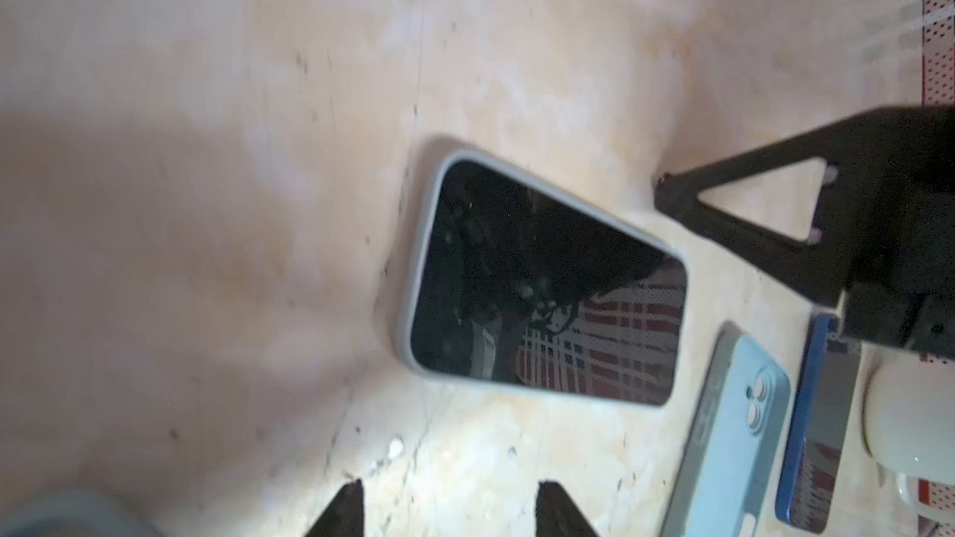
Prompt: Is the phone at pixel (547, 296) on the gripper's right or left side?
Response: right

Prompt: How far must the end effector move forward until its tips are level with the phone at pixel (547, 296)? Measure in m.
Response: 0.076

